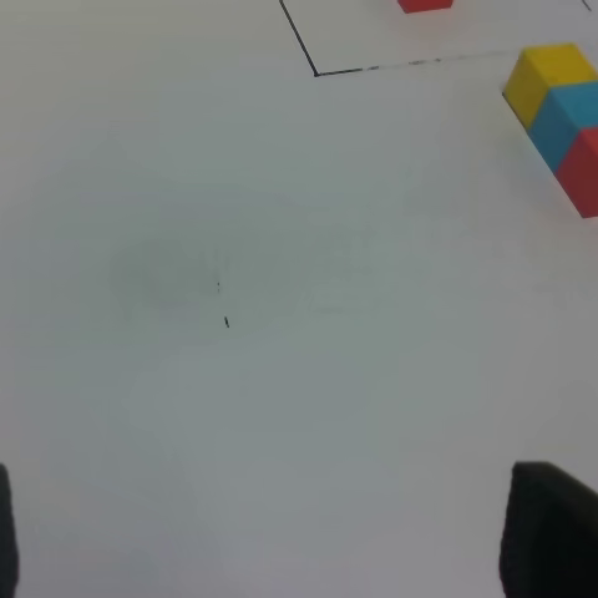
<question>hmm, the yellow block near 545,67... left of my hand or right?
1. right
2. left</question>
<answer>1</answer>
<question>how far is the yellow block near 545,67 in front of gripper along the direction its pointing
1. 9.5 inches
2. 16.0 inches</question>
<answer>2</answer>
<question>Need the left-right offset of the red cube near 597,173 wrt the fingertips.
1. 8.1 inches right
2. 8.1 inches left</question>
<answer>1</answer>
<question>Give the distance from the end effector fingertips to the cyan-blue block near 572,109.
1. 16.6 inches
2. 29.6 inches
3. 9.3 inches</question>
<answer>1</answer>
<question>Homework: given the wrist camera view, must the robot's hand move up or down to point directly at the yellow block near 545,67?
1. down
2. up</question>
<answer>2</answer>
